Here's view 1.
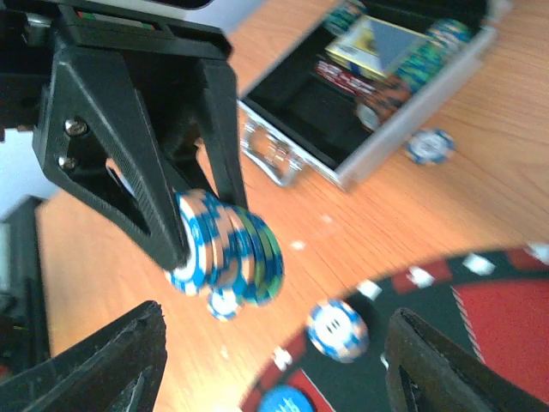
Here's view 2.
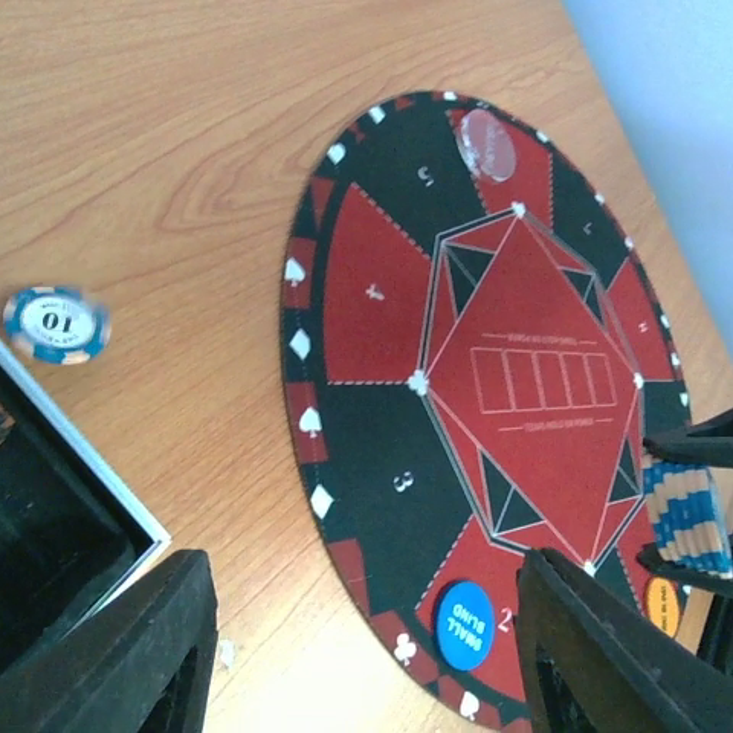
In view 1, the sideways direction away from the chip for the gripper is left.
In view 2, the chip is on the left.
